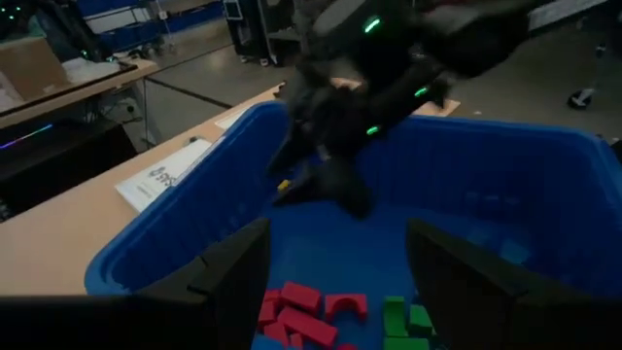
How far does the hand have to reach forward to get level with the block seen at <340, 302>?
Around 29.2 centimetres to go.

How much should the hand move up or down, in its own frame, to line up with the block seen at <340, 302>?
Around 29.0 centimetres down, I think.

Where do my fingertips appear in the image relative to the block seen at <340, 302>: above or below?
In the image, the fingertips are above the block seen at <340, 302>.

